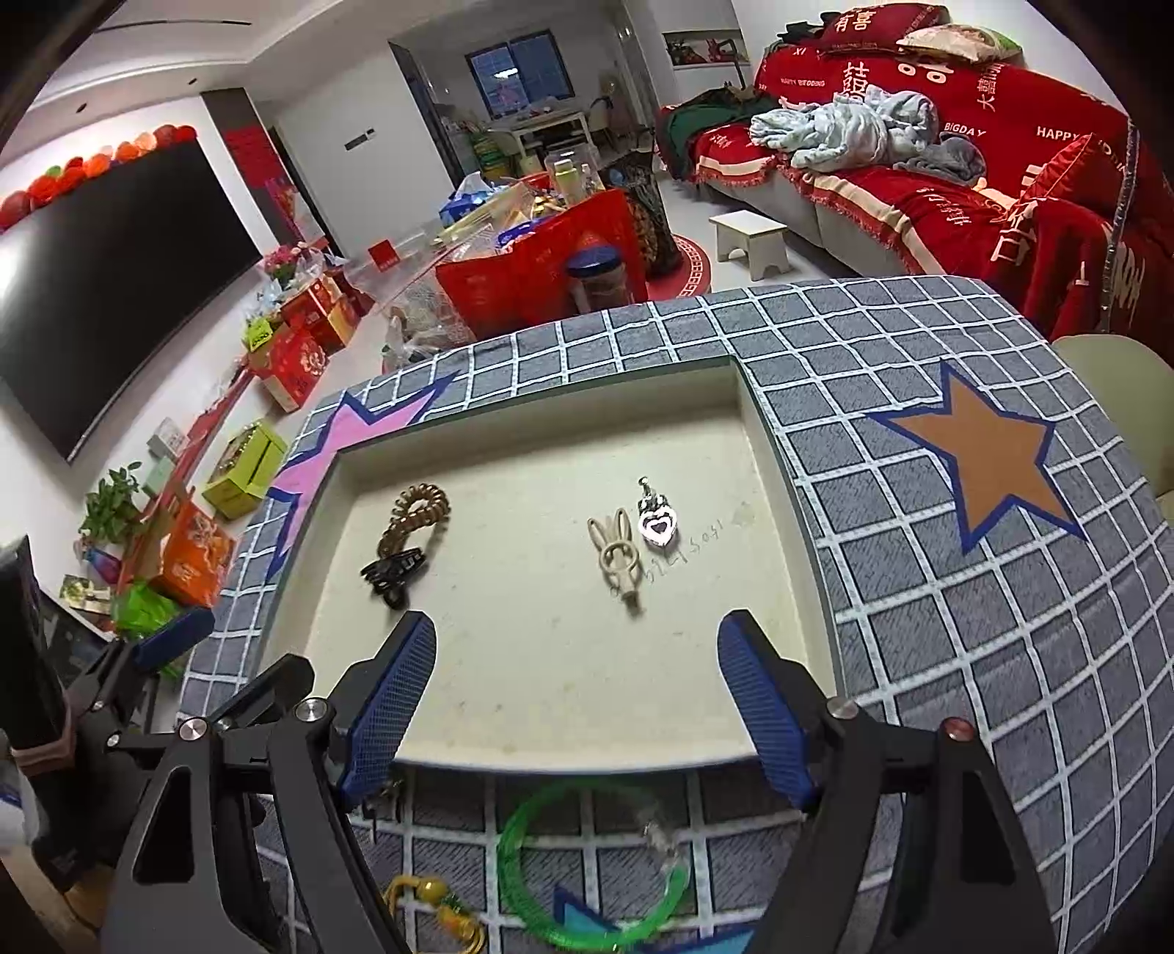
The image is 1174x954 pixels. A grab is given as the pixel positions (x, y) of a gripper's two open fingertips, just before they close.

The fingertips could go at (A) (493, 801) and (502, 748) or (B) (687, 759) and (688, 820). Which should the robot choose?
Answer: A

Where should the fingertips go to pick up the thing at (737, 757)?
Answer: [[574, 808], [575, 746]]

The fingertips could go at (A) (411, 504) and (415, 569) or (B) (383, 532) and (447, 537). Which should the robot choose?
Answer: B

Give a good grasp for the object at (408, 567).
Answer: [[365, 598], [442, 482]]

